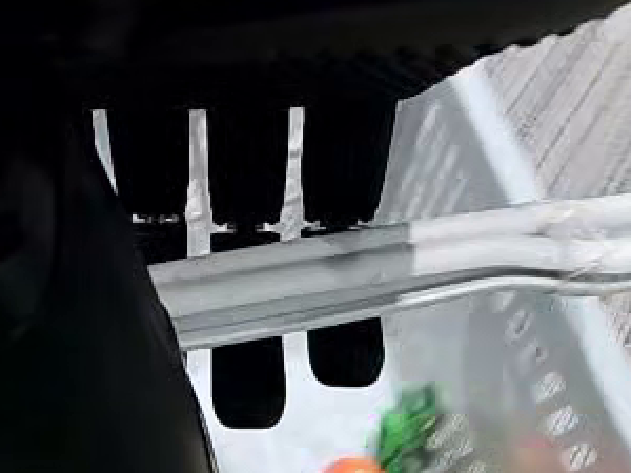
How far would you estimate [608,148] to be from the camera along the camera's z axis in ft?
2.738

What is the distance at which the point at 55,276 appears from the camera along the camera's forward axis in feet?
0.192

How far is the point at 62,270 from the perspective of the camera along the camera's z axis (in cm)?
5.9

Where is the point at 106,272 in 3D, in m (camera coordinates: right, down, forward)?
(-0.022, 0.004, 0.065)

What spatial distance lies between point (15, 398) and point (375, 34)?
0.163 feet

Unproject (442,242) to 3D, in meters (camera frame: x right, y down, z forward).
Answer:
(0.026, 0.002, 0.142)

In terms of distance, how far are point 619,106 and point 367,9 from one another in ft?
2.935

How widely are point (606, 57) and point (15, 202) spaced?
969 millimetres

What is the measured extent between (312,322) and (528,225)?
0.173 feet

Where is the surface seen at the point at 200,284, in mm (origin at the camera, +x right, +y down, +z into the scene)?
(-22, 9, 121)

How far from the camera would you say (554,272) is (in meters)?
0.149

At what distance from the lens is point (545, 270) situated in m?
0.148

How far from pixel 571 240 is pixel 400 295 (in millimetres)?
41

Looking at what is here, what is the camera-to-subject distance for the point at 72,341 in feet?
0.204

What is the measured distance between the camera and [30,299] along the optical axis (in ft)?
0.186

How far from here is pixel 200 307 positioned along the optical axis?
0.394 ft

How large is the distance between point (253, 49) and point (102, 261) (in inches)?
1.02

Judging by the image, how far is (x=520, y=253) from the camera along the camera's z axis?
0.146m
